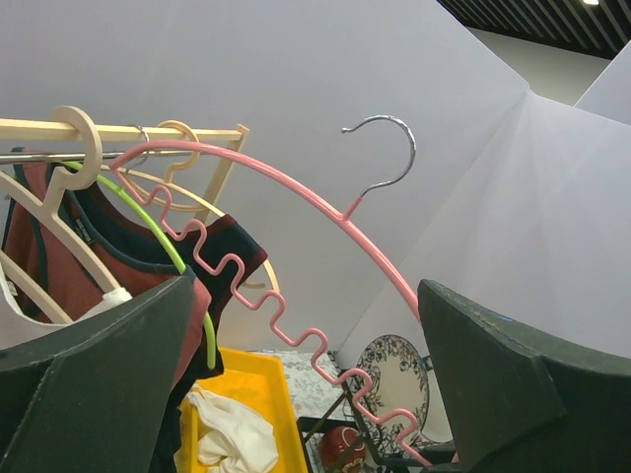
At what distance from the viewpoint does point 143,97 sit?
667mm

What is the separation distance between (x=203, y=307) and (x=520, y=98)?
952 mm

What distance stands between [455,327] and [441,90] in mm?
901

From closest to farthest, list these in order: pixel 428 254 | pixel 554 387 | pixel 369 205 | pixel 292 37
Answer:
1. pixel 554 387
2. pixel 292 37
3. pixel 369 205
4. pixel 428 254

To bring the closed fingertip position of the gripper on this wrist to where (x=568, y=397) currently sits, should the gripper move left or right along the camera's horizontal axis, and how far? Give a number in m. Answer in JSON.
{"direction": "right", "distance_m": 0.045}

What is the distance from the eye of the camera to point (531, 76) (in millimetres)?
3772

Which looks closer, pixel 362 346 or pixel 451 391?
pixel 451 391

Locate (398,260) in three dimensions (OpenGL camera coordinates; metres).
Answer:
(0.275, -0.062, -1.171)

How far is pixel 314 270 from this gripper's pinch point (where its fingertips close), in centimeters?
91.7

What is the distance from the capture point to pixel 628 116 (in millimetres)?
1103

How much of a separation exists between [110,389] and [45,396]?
0.023 meters

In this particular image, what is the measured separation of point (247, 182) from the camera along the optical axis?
0.839 m

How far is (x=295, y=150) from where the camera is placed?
0.838 metres

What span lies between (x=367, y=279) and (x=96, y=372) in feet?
3.653

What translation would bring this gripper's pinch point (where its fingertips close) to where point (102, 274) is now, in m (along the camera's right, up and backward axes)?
(-0.213, -0.018, -0.251)

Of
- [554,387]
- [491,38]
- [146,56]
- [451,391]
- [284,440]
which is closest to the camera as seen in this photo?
[554,387]

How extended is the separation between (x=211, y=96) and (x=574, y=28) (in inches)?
148.35

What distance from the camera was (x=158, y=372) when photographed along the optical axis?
11.8cm

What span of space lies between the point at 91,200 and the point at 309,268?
625 mm

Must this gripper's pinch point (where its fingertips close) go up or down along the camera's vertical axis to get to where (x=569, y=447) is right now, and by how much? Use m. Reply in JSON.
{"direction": "down", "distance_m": 0.018}

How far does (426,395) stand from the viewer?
67.1 centimetres

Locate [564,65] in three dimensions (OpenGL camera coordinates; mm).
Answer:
(2382, 1620, -3543)

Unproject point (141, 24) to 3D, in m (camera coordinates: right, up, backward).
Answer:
(-0.264, 0.343, -0.607)

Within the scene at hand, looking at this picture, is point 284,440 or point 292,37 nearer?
point 292,37

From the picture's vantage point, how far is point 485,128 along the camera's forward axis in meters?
1.001

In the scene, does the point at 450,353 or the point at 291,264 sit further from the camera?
the point at 291,264

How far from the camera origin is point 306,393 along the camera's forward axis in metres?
1.079
